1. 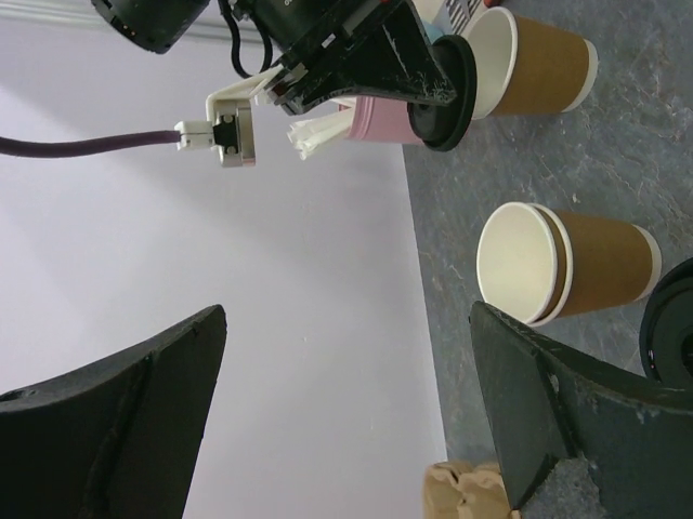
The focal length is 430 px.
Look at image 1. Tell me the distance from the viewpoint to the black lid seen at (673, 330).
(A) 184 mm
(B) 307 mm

(A) 184 mm

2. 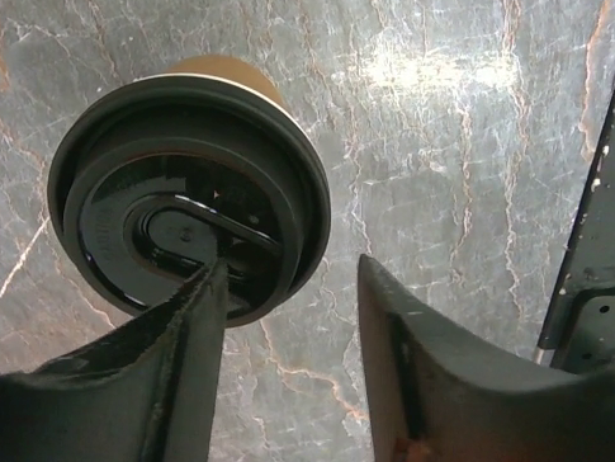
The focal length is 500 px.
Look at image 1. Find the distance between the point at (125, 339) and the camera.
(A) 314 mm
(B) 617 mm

(B) 617 mm

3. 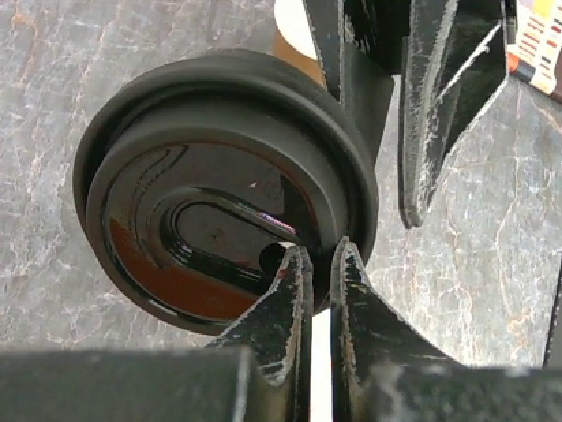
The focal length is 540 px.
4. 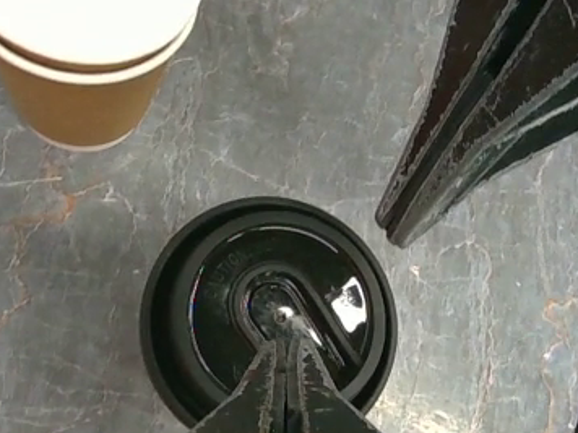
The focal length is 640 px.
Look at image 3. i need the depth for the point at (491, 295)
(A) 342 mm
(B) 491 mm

(B) 491 mm

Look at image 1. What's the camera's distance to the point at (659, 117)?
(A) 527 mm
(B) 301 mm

(B) 301 mm

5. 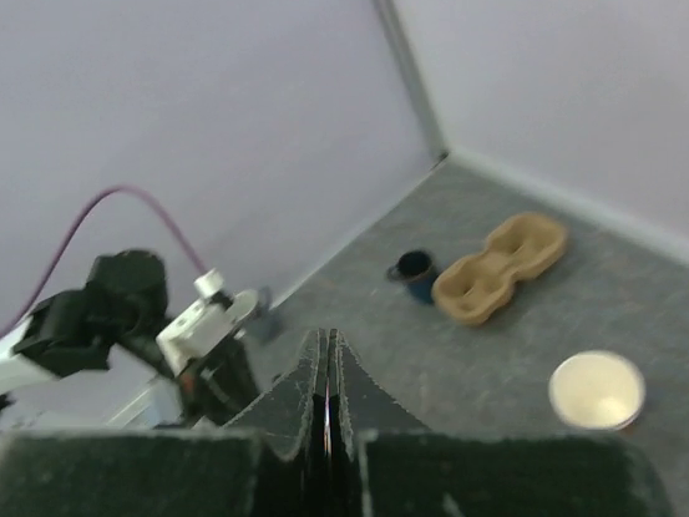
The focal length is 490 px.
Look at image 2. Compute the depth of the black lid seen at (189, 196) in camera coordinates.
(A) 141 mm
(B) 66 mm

(A) 141 mm

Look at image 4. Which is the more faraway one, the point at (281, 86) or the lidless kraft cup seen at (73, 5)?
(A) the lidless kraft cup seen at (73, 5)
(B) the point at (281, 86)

(B) the point at (281, 86)

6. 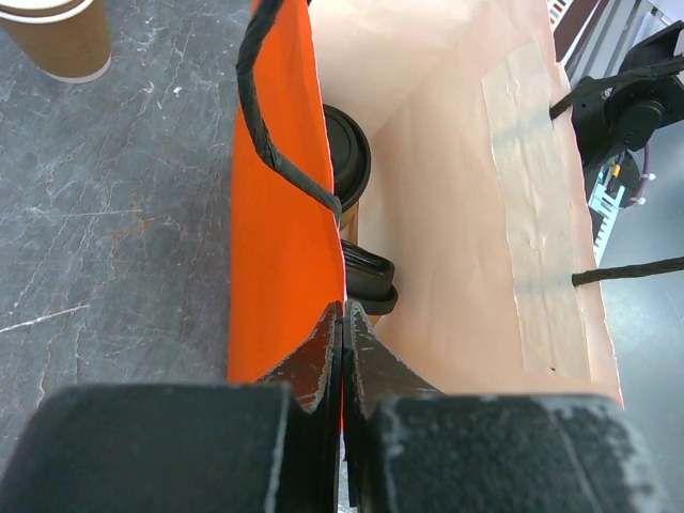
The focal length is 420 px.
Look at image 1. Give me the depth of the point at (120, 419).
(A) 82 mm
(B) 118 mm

(A) 82 mm

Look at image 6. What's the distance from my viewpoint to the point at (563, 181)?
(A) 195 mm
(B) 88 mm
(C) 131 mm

(A) 195 mm

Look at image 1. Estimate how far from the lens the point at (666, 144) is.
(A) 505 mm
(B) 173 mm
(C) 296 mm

(C) 296 mm

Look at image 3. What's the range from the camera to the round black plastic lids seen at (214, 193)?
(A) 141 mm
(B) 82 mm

(A) 141 mm

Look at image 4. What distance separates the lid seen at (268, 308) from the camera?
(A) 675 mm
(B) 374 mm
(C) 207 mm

(C) 207 mm

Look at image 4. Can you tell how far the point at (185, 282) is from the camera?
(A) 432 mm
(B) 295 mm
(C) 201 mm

(C) 201 mm

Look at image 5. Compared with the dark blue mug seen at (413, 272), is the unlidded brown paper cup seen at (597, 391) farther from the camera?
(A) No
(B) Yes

(A) No

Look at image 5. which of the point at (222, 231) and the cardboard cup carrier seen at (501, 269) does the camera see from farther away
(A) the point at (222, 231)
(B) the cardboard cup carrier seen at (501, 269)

(A) the point at (222, 231)

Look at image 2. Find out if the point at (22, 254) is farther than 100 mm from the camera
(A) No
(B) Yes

(B) Yes

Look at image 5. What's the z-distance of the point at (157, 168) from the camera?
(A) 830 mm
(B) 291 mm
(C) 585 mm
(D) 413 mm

(A) 830 mm

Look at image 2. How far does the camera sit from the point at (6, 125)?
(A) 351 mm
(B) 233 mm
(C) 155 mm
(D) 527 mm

(B) 233 mm

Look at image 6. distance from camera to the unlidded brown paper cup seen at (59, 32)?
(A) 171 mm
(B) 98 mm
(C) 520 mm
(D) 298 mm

(D) 298 mm

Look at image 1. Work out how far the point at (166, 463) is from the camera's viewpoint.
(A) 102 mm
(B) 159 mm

(A) 102 mm

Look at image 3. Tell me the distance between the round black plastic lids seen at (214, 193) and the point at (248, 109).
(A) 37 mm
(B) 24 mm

(B) 24 mm

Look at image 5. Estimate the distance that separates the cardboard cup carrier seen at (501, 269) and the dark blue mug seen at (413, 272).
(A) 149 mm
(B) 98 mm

(A) 149 mm

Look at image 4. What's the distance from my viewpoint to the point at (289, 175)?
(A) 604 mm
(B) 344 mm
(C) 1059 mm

(B) 344 mm

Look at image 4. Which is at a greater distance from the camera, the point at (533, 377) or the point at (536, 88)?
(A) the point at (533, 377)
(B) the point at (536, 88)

(A) the point at (533, 377)

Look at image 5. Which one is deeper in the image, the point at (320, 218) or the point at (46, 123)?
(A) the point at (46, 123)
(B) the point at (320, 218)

(B) the point at (320, 218)

